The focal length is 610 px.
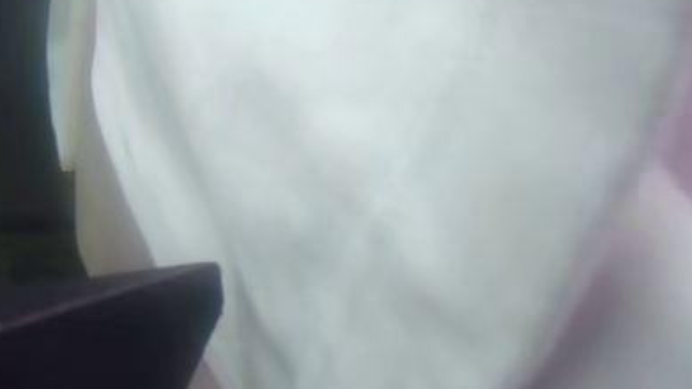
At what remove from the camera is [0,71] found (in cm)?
100.6

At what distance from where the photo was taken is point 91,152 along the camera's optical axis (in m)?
0.61

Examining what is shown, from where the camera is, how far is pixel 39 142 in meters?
1.05

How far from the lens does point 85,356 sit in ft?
0.23

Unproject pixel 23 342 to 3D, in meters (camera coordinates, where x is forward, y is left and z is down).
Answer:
(0.059, 0.036, 0.017)

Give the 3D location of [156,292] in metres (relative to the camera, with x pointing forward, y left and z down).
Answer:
(0.088, 0.028, 0.015)

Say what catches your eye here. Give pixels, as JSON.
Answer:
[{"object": "shirt", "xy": [415, 75]}]

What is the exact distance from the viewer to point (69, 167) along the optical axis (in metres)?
0.73

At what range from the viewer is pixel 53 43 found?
0.99 m

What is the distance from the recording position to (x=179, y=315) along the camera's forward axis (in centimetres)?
9.4

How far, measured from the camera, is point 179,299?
0.10 meters
